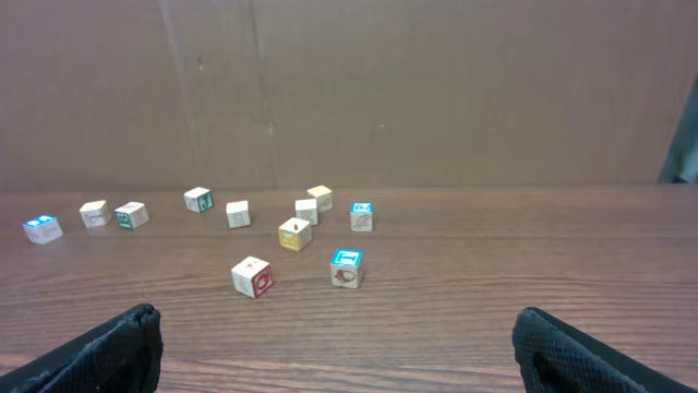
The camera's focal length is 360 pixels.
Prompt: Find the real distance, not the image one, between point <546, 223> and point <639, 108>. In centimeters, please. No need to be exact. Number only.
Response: 25

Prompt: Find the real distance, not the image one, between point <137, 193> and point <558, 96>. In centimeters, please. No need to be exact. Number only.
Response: 75

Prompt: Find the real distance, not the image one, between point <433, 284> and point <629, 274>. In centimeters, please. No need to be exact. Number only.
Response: 22

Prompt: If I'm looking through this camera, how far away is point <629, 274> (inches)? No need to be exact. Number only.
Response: 15

